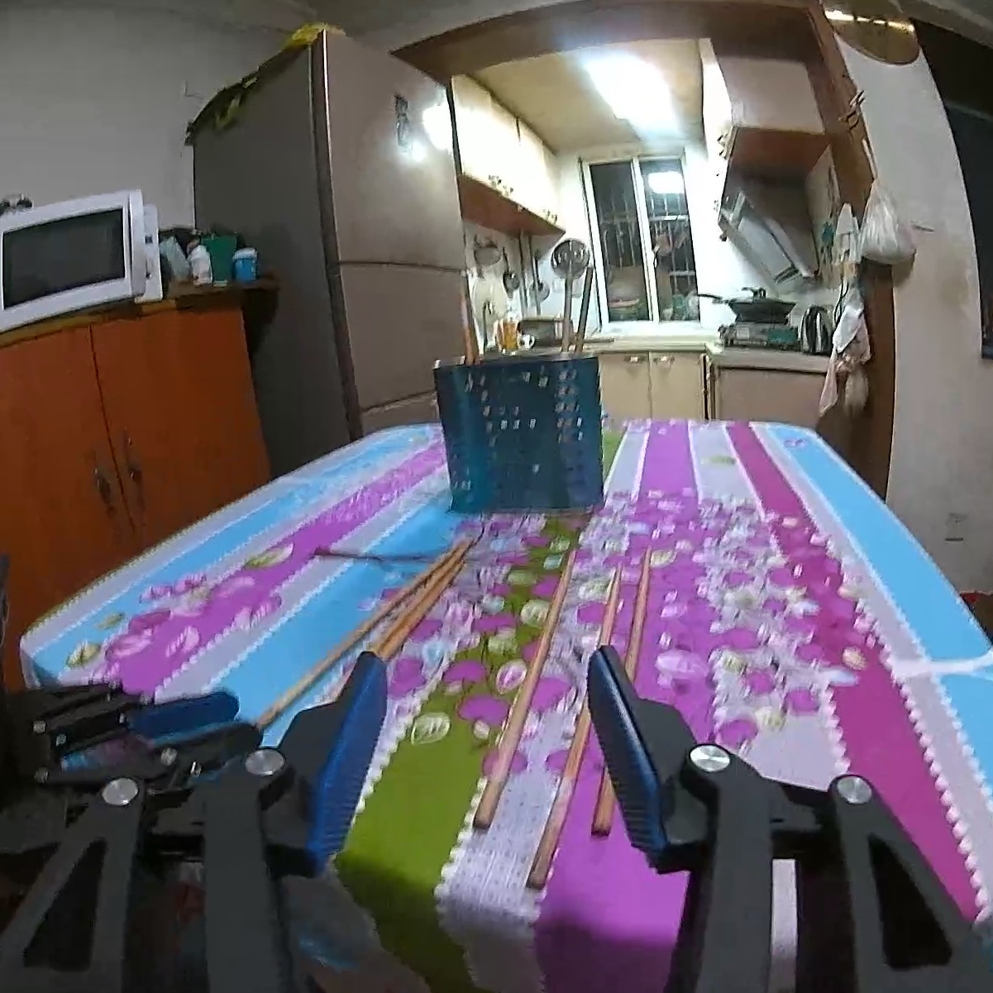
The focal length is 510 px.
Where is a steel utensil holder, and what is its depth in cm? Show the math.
Pixel: (519, 418)
Edge pixels: (444, 435), (600, 430)
Apparent size = sqrt((600 - 444)^2 + (435 - 430)^2) = 156 px
Actual size ≈ 14.1 cm
Depth = focal length * actual size / apparent size = 510 * 14.1 / 156 = 46.1 cm
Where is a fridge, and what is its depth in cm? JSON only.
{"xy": [331, 172], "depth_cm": 87.1}
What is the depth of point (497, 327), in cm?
292.2
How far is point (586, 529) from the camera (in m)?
0.412
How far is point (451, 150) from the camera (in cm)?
122.3
